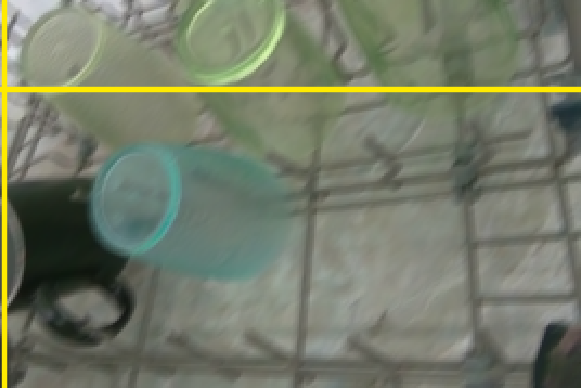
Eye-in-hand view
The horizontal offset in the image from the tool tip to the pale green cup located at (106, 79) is 9 cm left.
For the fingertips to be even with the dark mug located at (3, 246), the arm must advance 18 cm.
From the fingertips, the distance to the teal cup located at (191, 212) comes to 16 cm.
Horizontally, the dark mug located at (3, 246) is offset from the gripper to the left.
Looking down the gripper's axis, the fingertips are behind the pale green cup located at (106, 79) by 23 cm.
